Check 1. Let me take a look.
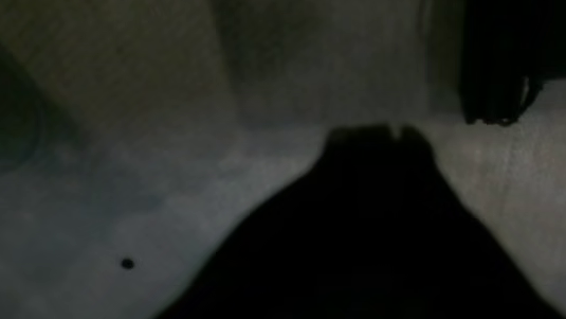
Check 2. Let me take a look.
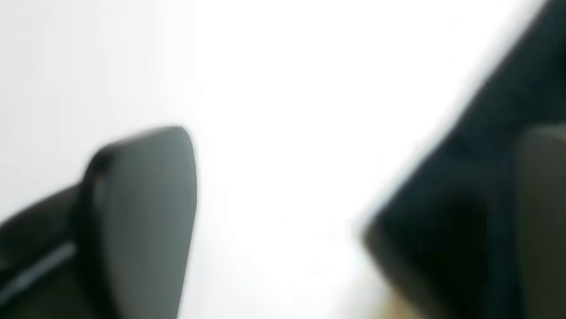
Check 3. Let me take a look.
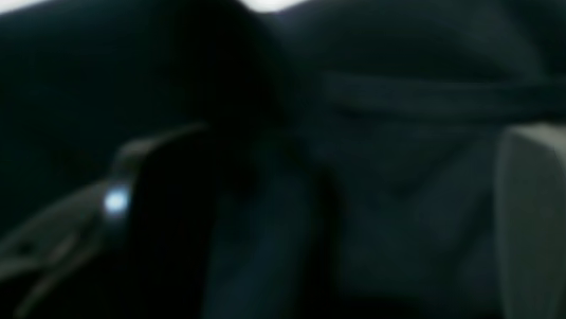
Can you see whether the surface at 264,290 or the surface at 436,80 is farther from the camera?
The surface at 436,80.
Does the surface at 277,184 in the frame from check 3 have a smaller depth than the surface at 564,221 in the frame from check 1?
Yep.
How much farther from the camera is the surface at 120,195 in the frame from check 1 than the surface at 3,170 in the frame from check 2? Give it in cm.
71.7 cm.
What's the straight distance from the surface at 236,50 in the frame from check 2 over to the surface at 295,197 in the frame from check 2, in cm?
4.1 cm.
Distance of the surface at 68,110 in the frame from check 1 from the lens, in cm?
75.9 cm.
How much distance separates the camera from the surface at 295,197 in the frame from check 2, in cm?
14.1 cm.
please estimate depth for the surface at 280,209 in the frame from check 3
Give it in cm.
16.2 cm.
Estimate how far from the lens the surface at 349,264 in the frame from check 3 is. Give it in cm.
16.4 cm.
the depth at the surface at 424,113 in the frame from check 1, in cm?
69.4 cm.
